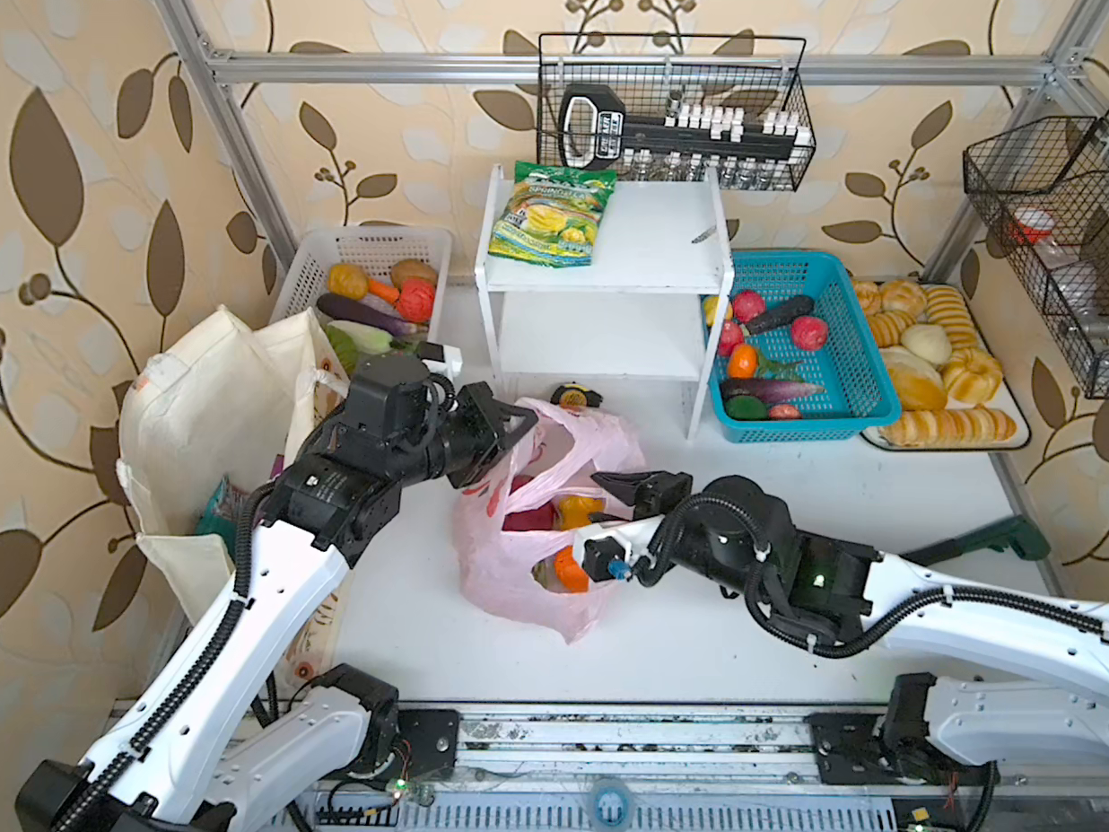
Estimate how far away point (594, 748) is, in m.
0.76
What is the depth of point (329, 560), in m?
0.48
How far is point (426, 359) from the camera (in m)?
0.67
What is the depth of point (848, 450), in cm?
99.3
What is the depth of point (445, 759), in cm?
74.5
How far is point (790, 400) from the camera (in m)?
1.06
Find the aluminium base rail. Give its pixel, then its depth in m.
(516, 772), 0.739 m
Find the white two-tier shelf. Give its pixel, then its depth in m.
(631, 316), 0.962 m
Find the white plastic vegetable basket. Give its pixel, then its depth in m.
(303, 284), 1.115 m
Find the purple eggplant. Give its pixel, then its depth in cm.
(336, 307), 113.6 cm
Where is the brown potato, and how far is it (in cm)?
(344, 282), 113.9 cm
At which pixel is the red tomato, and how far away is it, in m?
(416, 298), 1.091 m
